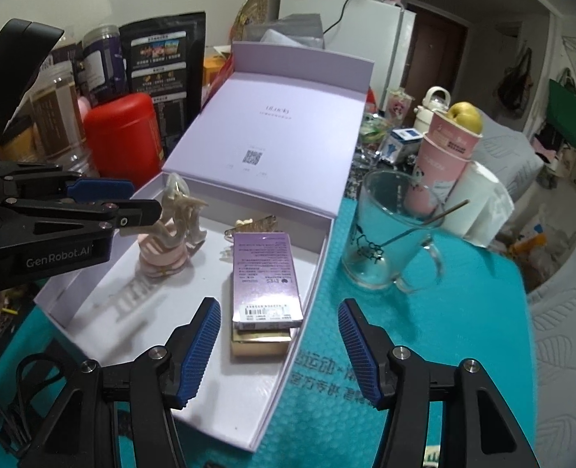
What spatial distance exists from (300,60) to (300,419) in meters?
0.436

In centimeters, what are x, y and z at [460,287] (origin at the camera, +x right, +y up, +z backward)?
(23.0, -6.9, -27.4)

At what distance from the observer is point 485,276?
287 mm

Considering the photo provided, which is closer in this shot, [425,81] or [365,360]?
[365,360]

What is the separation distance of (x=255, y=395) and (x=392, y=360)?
0.145 meters

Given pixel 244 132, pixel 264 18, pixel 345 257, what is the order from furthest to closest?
1. pixel 264 18
2. pixel 244 132
3. pixel 345 257

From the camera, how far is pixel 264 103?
0.318m

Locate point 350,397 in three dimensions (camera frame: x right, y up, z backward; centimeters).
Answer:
(5.4, -13.9, -17.8)

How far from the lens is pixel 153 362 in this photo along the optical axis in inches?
2.61

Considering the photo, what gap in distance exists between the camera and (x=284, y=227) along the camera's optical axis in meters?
0.281

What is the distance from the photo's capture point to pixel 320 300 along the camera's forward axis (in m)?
0.249

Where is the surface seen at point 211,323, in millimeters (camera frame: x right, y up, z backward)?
(-32, -38, -100)

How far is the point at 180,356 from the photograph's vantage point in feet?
0.237

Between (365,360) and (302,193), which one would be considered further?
(302,193)

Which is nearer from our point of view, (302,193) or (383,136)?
(302,193)

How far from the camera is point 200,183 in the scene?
0.277m

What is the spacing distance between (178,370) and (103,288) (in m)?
0.219

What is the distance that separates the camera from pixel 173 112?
32.7 centimetres

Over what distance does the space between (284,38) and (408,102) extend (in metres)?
0.424

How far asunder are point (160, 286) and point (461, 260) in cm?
38.9

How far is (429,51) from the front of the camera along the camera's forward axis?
2.356m

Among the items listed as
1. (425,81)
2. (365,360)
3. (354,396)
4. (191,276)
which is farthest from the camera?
(425,81)

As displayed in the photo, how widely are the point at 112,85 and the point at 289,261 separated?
31.5cm
